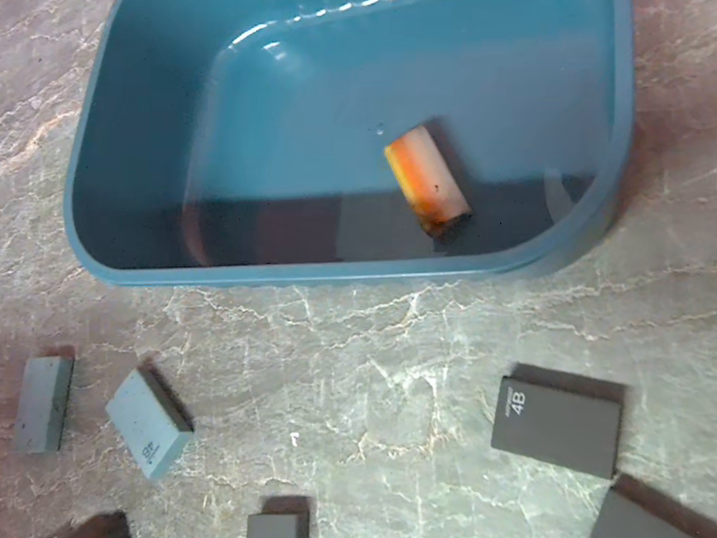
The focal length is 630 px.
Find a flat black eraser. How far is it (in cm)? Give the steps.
Pixel: (560, 425)
Opposite edges: (496, 406), (621, 433)
Apparent size = sqrt((621 - 496)**2 + (433 - 406)**2) = 128 px
Actual size ~ 4.5 cm
Distance = focal length * actual size / apparent size = 630 * 4.5 / 128 = 22.1 cm
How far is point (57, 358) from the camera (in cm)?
32.9
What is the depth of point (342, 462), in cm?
26.3
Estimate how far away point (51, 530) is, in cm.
30.9
